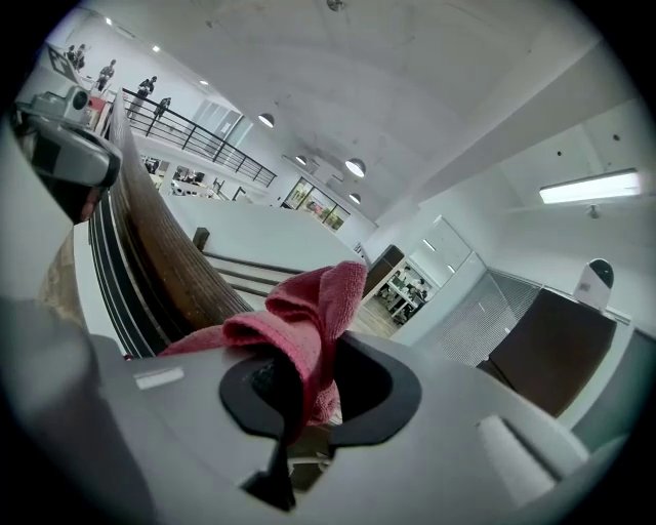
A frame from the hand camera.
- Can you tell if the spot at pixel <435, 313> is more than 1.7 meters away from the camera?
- Yep.
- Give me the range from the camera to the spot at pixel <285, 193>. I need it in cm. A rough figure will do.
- 728 centimeters.
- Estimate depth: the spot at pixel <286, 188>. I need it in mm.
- 7245 millimeters.
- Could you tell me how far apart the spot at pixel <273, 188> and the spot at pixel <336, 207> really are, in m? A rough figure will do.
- 3.41 meters.
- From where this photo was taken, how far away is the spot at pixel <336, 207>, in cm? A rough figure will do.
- 704 centimeters.
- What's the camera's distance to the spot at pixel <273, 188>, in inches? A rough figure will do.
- 288 inches.
